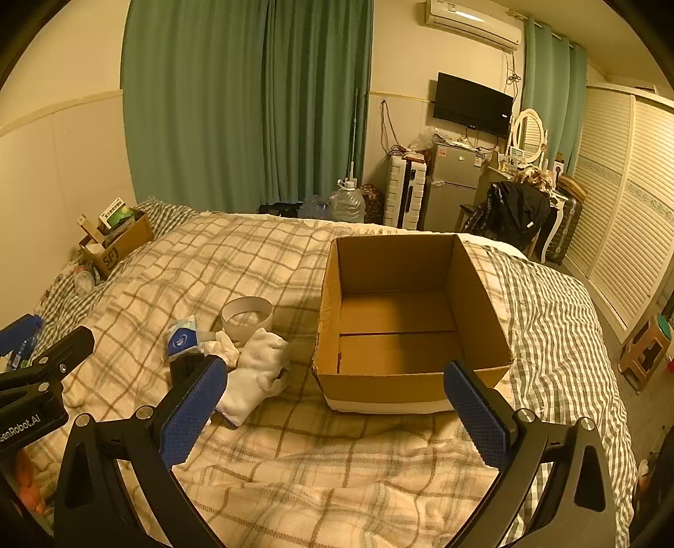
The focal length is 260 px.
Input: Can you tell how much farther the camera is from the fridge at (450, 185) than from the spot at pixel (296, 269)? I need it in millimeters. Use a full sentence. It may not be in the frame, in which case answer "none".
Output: From the viewpoint, the fridge at (450, 185) is farther than the spot at pixel (296, 269) by approximately 1273 millimeters.
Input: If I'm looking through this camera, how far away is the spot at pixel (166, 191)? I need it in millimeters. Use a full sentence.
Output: The range from the camera to the spot at pixel (166, 191) is 1036 millimeters.
